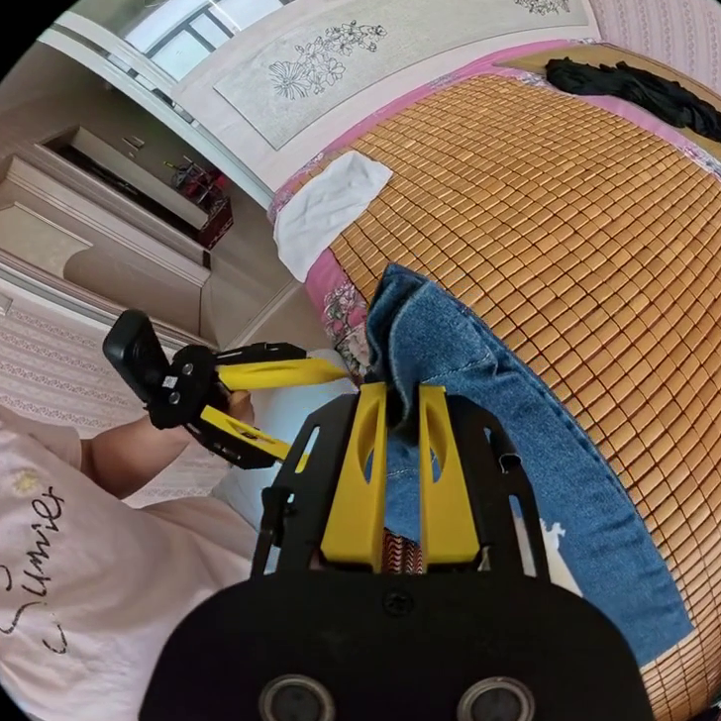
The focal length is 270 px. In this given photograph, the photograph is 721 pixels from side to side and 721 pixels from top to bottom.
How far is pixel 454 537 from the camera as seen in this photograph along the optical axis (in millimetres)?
56

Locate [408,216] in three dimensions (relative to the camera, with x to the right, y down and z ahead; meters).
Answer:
(0.096, -0.313, 0.549)

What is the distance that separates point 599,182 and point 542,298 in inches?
12.91

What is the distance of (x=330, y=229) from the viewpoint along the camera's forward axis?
649 mm

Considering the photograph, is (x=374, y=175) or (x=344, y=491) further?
(x=374, y=175)

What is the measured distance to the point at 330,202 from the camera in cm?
65.9

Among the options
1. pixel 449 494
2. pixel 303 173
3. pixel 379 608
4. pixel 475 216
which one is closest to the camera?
pixel 379 608

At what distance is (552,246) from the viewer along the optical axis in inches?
14.79

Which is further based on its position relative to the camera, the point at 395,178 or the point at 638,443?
the point at 395,178

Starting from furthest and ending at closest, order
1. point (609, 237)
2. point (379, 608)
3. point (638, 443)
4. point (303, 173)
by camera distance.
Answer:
point (303, 173), point (609, 237), point (638, 443), point (379, 608)

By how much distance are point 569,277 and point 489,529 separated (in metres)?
0.45

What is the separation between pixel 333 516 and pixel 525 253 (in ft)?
1.61

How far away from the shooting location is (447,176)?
1.784ft

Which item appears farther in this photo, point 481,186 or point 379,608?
point 481,186

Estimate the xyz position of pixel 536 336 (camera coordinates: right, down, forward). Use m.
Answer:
(0.255, -0.040, 0.350)

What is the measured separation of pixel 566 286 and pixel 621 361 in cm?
14.4

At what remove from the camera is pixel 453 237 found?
475 millimetres

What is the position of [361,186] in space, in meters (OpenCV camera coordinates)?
(-0.008, -0.434, 0.620)

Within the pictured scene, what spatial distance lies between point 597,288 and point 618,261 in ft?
0.25

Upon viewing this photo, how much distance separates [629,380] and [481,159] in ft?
1.86

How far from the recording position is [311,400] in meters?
0.47

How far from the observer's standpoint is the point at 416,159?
2.022 feet

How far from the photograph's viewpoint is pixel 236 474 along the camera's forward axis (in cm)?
43.4
